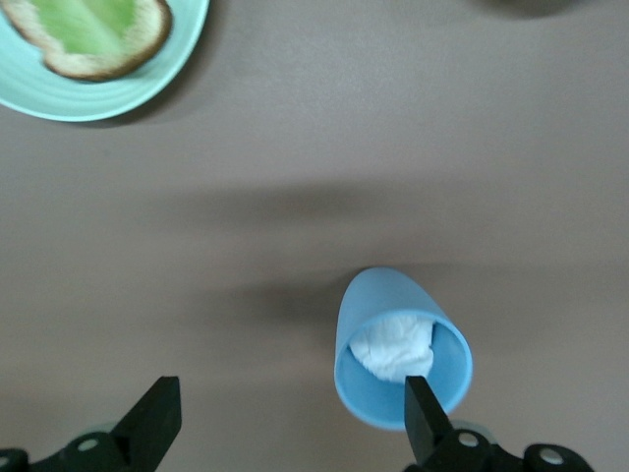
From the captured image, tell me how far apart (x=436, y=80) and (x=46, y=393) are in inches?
16.70

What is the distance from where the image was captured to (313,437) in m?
0.357

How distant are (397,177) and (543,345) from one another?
19.8cm

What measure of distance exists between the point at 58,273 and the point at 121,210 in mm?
80

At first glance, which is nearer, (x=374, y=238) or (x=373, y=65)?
(x=373, y=65)

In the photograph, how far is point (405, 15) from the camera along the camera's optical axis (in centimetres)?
25.8

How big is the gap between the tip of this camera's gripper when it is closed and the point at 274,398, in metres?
0.200

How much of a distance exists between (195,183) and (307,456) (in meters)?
0.274

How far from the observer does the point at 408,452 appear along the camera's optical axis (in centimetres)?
36.2

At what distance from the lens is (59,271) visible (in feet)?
1.020

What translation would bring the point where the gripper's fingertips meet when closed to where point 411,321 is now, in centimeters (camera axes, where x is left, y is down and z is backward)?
(-7.6, -0.6, -10.1)

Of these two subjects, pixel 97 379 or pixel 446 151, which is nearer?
pixel 446 151

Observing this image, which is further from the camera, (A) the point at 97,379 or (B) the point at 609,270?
(A) the point at 97,379

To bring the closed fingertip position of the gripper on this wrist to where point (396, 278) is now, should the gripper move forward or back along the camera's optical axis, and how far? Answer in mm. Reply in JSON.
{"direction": "forward", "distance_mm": 117}

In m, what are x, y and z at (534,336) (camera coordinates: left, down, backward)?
(-0.187, 0.083, -0.326)

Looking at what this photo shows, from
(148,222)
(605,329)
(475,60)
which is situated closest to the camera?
(475,60)

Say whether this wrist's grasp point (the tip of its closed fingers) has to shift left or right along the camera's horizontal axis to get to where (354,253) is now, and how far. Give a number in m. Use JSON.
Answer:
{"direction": "right", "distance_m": 0.040}

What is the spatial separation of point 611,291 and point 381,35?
277 millimetres

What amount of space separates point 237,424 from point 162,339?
0.107m

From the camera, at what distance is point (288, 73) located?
26.8 cm

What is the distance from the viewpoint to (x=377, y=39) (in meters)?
0.262

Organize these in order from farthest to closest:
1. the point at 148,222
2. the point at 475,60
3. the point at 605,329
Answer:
1. the point at 605,329
2. the point at 148,222
3. the point at 475,60

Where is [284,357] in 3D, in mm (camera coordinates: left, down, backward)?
(29, 102, -332)

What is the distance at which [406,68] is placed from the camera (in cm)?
26.7

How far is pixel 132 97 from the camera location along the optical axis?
10.18 inches

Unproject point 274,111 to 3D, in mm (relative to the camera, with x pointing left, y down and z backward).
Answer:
(31, -93, -276)

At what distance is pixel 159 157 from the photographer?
28.5cm
